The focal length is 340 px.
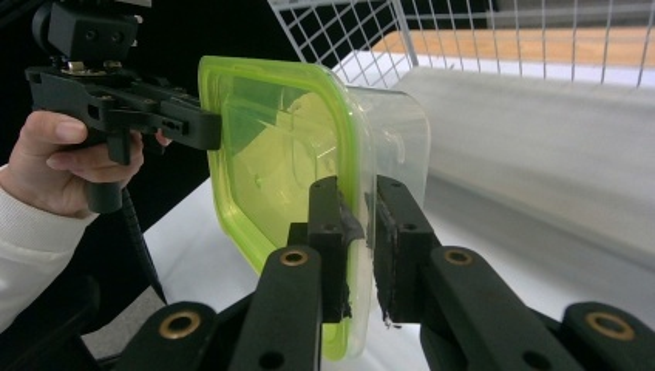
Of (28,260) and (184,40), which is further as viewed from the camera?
(184,40)

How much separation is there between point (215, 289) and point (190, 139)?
23.5cm

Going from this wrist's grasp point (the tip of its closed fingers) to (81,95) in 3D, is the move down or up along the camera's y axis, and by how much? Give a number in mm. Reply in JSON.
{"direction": "up", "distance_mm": 59}

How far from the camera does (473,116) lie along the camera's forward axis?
36.0cm

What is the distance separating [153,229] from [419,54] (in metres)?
0.49

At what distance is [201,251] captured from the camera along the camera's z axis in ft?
1.45

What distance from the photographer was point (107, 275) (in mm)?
1239

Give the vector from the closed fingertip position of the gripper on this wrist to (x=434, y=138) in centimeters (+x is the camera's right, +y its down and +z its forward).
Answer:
(10.9, -5.8, 25.4)

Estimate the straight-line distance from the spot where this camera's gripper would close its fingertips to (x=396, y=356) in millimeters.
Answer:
189

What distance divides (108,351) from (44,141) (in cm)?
146.7

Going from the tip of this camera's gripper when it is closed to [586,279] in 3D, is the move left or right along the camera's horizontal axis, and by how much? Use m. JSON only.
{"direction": "right", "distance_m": 0.168}

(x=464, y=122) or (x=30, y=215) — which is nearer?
(x=30, y=215)

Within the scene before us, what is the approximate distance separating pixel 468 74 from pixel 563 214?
22.6 centimetres

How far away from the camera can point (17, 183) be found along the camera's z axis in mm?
242

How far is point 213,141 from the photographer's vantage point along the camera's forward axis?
20.9cm

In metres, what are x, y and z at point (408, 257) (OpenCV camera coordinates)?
(0.018, 0.016, 0.073)

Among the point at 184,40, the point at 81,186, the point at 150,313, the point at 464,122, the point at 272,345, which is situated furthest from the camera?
the point at 150,313

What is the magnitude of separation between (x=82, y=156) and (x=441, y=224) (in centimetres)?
28.8

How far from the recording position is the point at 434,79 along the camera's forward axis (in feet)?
1.43

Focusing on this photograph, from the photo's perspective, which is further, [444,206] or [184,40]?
[184,40]

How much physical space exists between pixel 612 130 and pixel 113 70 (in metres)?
0.39

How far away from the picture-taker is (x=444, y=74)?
0.43m

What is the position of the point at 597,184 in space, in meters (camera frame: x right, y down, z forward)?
(0.204, 0.000, 0.252)

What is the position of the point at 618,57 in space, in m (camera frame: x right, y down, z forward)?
(0.291, -0.127, 0.333)

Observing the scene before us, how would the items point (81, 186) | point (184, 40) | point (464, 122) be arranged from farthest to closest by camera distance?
point (184, 40)
point (464, 122)
point (81, 186)

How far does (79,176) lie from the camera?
0.25 m

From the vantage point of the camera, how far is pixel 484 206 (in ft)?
0.98
